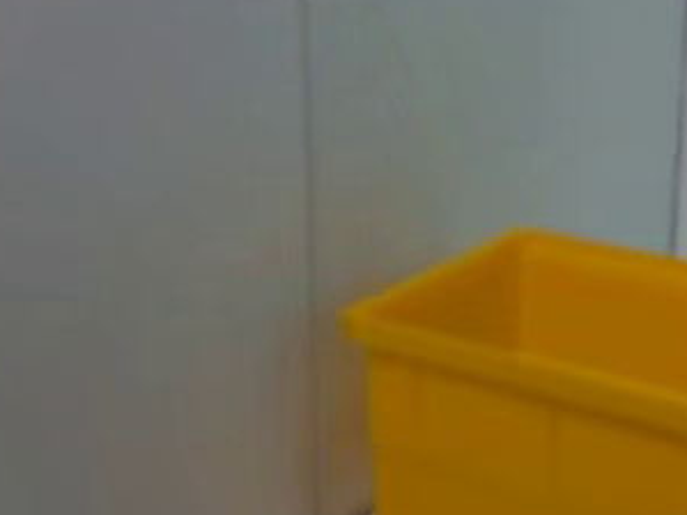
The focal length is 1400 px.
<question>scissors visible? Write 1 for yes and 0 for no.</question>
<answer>0</answer>
